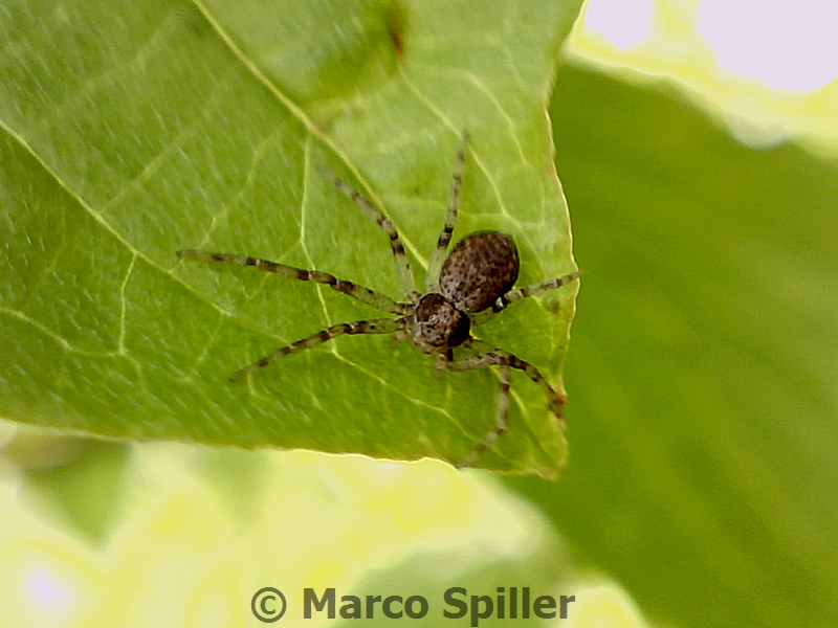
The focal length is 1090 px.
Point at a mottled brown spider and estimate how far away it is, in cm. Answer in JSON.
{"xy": [435, 309], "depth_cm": 4.8}
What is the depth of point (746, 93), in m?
0.05
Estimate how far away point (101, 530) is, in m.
0.05
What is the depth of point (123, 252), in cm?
3.4
